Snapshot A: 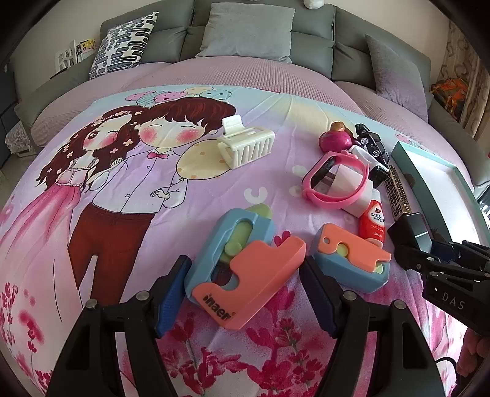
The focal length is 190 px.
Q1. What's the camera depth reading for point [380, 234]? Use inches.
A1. 5 inches.

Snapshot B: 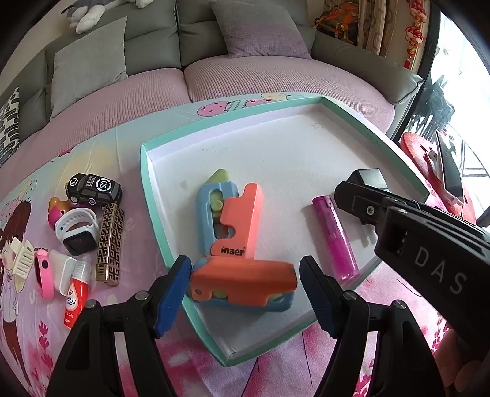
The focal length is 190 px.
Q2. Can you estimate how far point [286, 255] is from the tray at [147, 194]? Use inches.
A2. 5 inches.

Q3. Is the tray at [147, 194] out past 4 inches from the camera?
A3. Yes.

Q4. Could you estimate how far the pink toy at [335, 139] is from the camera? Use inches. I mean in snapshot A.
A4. 7 inches.

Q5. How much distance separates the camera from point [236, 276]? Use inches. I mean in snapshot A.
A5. 4 inches.

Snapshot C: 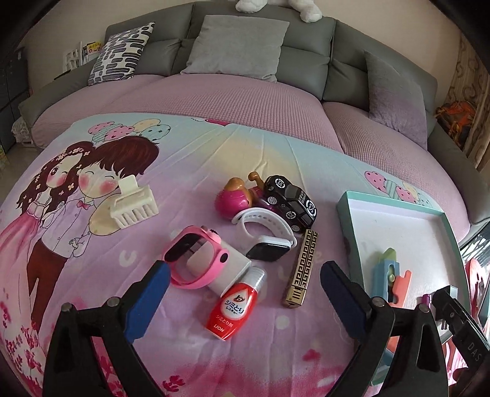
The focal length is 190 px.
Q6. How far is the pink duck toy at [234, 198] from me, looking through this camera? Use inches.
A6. 7 inches.

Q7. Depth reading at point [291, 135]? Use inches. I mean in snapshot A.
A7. 9 inches.

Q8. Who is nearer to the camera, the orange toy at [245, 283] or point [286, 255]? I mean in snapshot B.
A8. The orange toy at [245, 283].

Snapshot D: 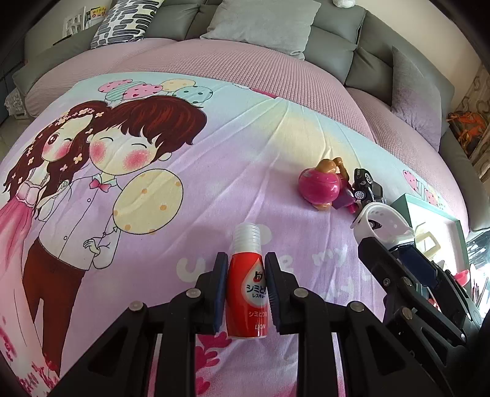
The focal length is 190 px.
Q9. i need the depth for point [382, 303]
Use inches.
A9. 5 inches.

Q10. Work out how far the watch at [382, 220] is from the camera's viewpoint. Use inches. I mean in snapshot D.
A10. 5 inches.

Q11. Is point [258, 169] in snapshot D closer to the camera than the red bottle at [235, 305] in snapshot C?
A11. No.

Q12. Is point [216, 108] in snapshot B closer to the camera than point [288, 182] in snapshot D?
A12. No.

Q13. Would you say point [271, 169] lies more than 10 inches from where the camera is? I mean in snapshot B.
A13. No.

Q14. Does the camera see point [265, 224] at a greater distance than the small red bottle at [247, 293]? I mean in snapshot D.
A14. Yes.

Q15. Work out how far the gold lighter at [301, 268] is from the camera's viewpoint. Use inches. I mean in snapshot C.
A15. 6 inches.

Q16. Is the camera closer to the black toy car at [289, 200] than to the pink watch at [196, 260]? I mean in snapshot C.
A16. No.

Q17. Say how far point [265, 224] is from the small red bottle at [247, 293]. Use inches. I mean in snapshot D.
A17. 3 inches.

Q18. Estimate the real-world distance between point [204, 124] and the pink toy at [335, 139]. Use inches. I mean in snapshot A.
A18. 6 inches.

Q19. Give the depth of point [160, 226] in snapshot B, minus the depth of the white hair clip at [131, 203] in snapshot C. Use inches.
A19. -1 inch.

